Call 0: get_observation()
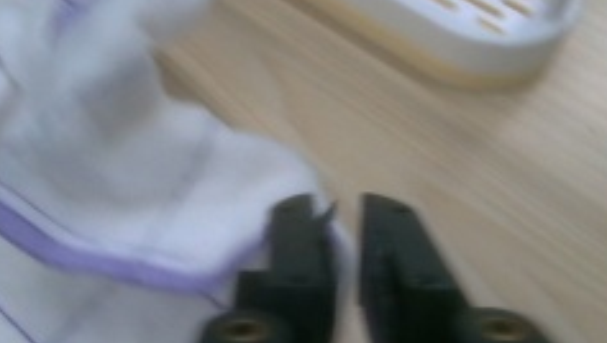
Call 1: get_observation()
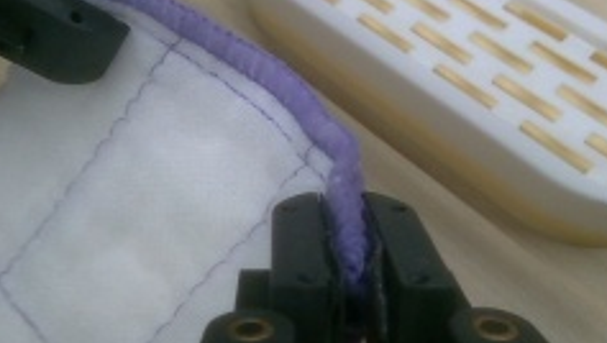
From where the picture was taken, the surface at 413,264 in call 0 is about 8.1 cm away.
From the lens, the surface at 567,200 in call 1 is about 14.1 cm away.
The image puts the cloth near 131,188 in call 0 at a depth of 16.6 cm.
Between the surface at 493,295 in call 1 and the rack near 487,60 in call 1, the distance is 7.2 cm.
